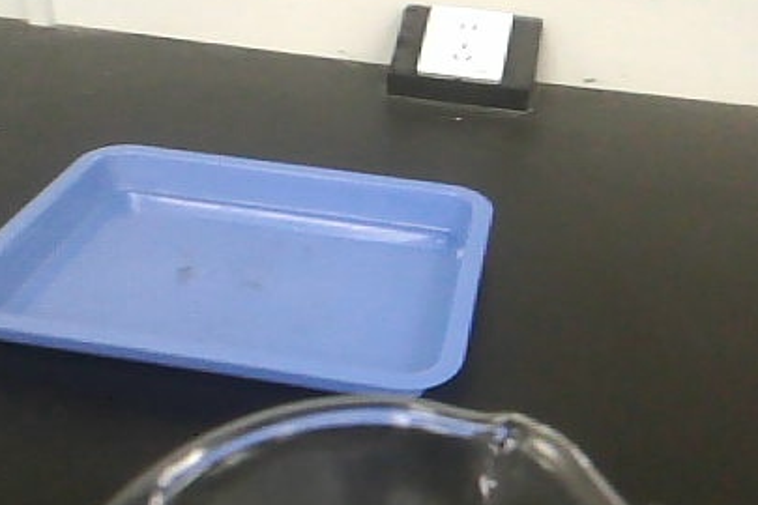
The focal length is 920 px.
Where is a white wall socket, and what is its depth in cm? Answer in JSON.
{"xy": [466, 42], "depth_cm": 95.5}
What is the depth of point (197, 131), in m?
0.85
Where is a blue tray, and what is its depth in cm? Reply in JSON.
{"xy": [317, 277], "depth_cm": 66.2}
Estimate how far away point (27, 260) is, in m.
0.64
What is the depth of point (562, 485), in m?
0.11
